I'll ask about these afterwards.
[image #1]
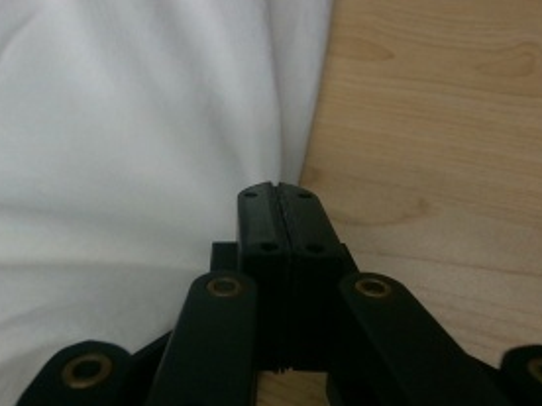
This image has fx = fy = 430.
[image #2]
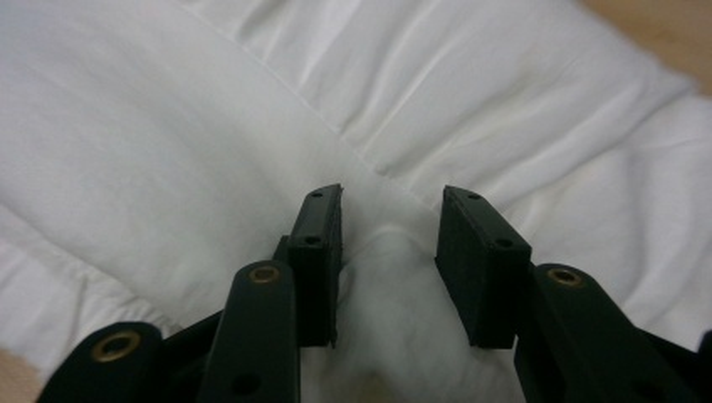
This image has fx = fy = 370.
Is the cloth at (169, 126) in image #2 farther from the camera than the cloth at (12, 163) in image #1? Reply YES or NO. YES
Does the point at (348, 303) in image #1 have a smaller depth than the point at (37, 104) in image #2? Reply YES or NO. YES
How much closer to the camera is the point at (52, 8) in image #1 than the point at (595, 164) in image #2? 1.2 inches
